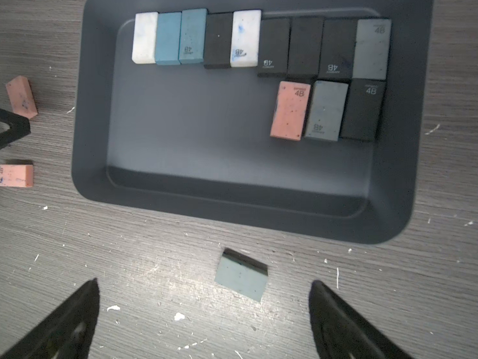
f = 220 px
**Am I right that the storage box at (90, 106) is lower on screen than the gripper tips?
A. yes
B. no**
B. no

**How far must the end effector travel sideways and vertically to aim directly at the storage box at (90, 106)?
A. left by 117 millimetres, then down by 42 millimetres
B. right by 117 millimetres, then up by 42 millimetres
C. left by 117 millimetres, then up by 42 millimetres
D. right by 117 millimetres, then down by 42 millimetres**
C. left by 117 millimetres, then up by 42 millimetres

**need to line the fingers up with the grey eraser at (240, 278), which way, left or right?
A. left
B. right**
B. right

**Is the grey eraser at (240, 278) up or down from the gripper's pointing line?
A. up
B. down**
B. down

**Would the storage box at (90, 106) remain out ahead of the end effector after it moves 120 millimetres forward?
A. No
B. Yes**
B. Yes

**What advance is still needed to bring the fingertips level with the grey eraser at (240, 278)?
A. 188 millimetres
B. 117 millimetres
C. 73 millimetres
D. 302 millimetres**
C. 73 millimetres

